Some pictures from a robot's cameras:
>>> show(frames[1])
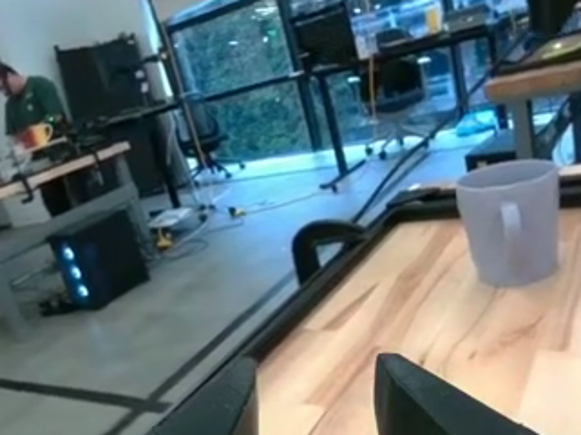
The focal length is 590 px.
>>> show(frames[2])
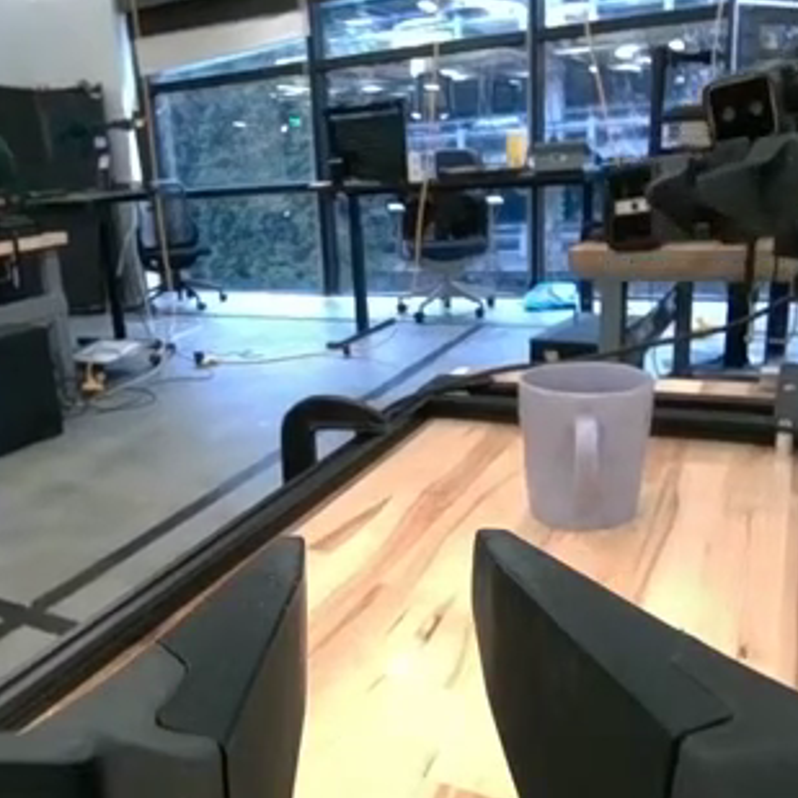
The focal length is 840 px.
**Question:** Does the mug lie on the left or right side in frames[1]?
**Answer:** right

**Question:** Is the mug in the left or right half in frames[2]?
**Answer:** right

